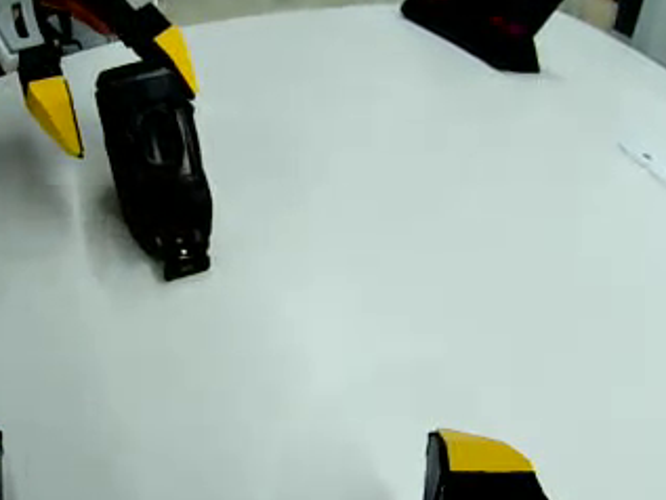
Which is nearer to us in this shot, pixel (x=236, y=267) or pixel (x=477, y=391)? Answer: It's pixel (x=477, y=391).
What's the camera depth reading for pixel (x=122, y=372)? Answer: It's about 16.7 centimeters away.
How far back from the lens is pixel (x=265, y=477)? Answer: 14.6 centimeters or so.
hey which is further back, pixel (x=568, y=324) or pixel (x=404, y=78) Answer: Farther: pixel (x=404, y=78)
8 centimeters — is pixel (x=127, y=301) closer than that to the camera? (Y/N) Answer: N
